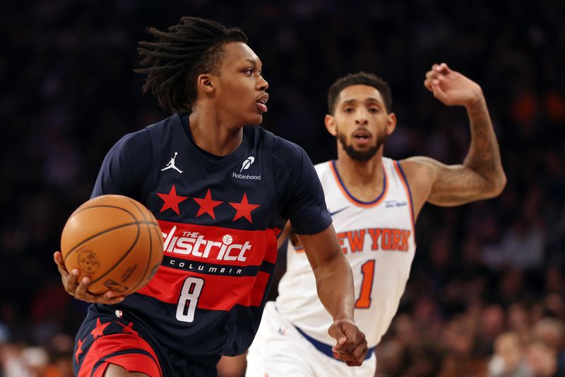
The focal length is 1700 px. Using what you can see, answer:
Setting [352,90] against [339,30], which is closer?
[352,90]

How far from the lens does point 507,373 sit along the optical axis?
15.8 m

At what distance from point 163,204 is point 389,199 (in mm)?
3393

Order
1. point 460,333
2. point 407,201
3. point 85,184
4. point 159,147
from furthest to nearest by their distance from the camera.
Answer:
point 85,184 → point 460,333 → point 407,201 → point 159,147

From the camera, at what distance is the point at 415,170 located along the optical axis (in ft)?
37.9

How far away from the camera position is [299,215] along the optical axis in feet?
27.9

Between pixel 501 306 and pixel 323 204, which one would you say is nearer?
pixel 323 204

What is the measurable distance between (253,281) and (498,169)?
3685mm

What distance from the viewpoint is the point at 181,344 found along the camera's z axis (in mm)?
8125

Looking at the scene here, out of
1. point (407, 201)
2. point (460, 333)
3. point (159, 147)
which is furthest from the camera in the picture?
point (460, 333)

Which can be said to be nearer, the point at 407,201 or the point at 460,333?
the point at 407,201

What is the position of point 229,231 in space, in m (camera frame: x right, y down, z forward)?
(-0.26, 0.21, 8.14)

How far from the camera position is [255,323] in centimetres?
877

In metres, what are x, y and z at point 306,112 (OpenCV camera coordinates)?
(0.36, -1.15, 25.64)

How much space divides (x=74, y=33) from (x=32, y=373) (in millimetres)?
9545

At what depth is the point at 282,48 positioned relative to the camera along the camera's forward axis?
87.3 ft

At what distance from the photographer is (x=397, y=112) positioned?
2520cm

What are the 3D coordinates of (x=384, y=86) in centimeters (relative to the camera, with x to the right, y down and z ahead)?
(70, -70, 1170)

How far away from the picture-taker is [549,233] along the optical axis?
69.3ft

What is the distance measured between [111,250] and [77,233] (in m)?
0.17

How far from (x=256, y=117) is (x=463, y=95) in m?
3.35

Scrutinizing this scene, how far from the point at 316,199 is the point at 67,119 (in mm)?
18154

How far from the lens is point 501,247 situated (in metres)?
21.9
